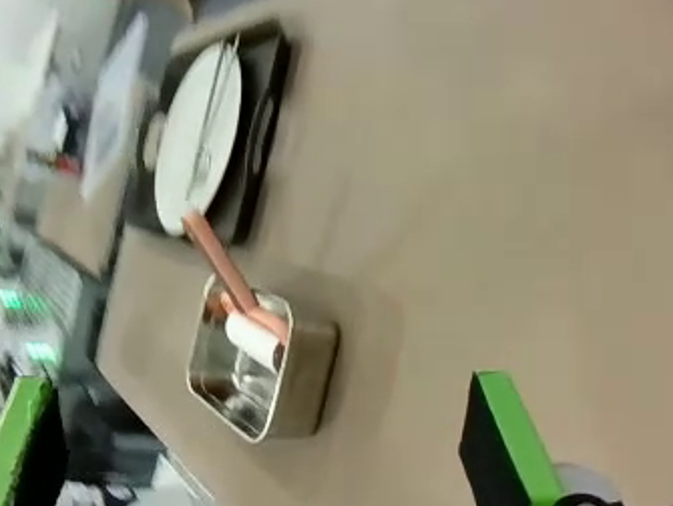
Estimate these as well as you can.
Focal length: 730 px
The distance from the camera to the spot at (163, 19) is 442 cm.
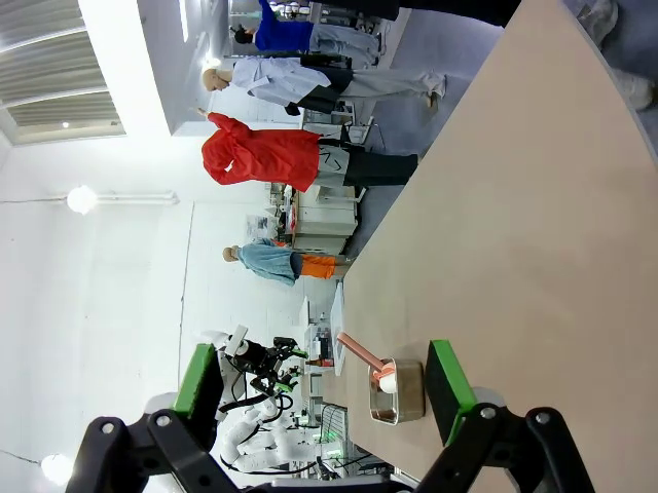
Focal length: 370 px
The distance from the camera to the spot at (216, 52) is 416 cm.
